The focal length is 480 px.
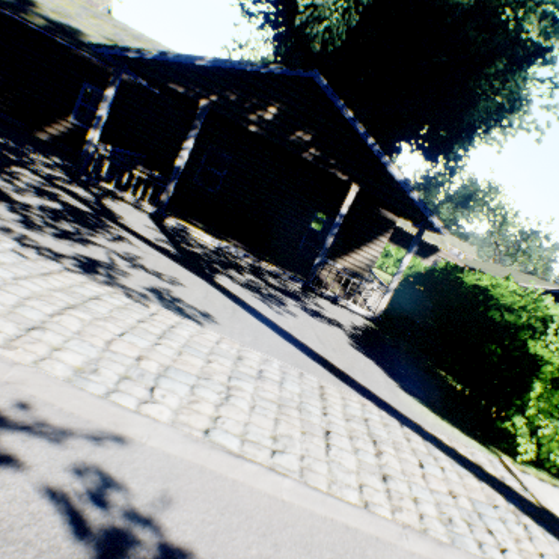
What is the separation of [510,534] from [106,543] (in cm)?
480

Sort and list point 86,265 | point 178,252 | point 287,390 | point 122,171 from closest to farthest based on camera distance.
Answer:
point 287,390 → point 86,265 → point 178,252 → point 122,171

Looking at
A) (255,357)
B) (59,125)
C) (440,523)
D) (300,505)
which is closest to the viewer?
(300,505)

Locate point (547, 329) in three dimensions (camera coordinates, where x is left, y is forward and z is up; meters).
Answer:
(-5.22, 8.73, -0.97)

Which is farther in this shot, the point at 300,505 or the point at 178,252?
the point at 178,252

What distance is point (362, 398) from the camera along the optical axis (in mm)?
7960

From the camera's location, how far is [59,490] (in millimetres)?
3469

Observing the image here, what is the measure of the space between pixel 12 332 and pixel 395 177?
1148 centimetres

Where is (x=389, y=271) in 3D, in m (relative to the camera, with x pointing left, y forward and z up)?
(-9.72, 41.13, 0.56)

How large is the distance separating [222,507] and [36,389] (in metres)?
1.93

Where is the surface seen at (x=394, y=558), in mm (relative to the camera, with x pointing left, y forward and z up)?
(-1056, 4173, -2562)

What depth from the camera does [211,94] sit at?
14709 mm

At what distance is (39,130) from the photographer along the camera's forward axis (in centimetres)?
2016

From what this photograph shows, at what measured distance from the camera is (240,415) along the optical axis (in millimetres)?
5471

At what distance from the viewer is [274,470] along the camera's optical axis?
4.75 meters

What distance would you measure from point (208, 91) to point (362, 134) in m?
4.63

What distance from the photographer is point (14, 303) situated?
228 inches

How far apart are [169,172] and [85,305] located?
1434 centimetres

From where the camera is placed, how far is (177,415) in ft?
16.3

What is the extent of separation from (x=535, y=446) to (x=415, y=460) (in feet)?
11.8

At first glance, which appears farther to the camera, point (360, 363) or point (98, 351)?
point (360, 363)

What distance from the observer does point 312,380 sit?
7.76 metres

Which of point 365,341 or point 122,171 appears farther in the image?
point 122,171
